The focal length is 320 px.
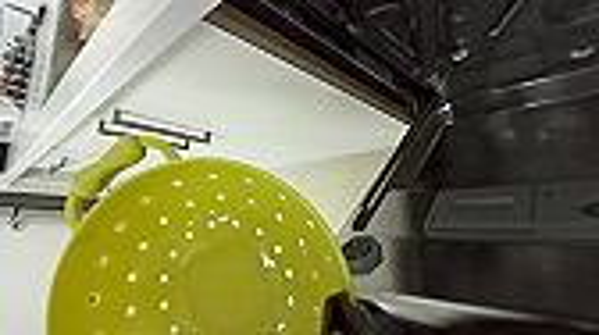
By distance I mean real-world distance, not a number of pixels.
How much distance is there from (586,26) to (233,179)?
26.54 inches

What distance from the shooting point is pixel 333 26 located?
49.0 centimetres

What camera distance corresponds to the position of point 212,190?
175 mm

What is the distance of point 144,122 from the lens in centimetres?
77.7

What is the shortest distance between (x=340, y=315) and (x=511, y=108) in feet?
2.028

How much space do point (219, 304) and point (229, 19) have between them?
341mm

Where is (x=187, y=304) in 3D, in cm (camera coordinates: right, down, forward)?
(-6.1, 7.5, 17.5)

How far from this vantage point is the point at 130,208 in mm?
166

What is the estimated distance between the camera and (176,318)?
0.569 ft

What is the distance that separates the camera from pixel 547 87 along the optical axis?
53.1cm

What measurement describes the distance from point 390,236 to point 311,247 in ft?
0.832

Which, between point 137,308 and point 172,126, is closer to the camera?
point 137,308

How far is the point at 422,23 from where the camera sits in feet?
2.192

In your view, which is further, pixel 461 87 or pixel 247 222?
pixel 461 87

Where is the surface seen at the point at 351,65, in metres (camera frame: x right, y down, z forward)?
(0.089, -0.174, 0.549)

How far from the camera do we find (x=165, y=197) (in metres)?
0.172

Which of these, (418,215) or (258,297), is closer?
(258,297)
